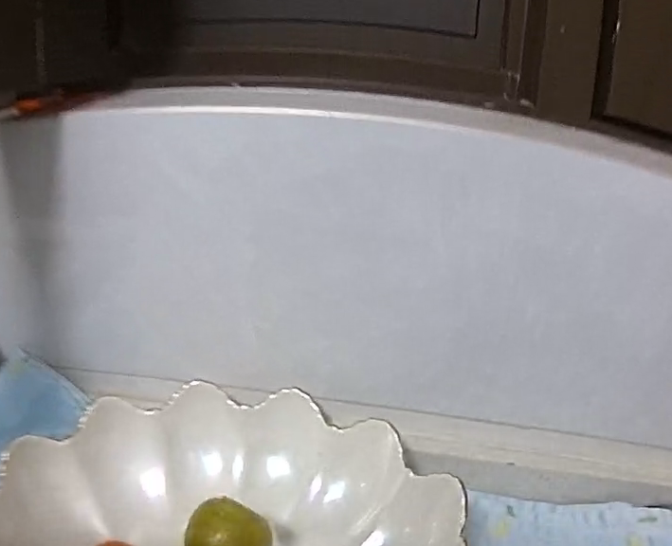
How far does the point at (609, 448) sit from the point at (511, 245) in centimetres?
16.5 centimeters
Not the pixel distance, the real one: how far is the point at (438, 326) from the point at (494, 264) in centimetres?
5.2 centimeters
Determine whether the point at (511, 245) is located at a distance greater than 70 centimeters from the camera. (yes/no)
no
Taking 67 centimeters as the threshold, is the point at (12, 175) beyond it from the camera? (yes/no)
no
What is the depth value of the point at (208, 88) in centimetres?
35.2 centimeters
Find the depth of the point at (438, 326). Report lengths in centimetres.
35.2 centimeters
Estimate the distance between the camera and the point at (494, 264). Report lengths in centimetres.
33.3 centimeters
